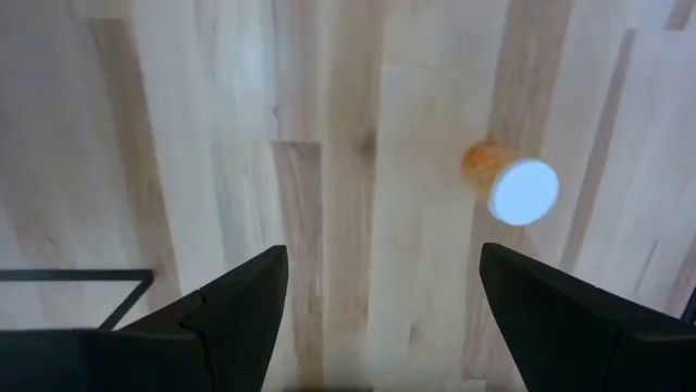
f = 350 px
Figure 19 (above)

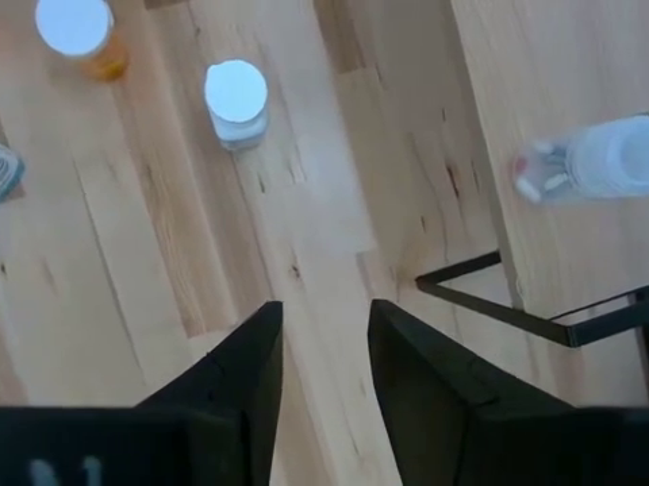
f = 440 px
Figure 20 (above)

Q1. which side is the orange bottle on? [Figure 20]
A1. Left

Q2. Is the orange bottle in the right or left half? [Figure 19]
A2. Right

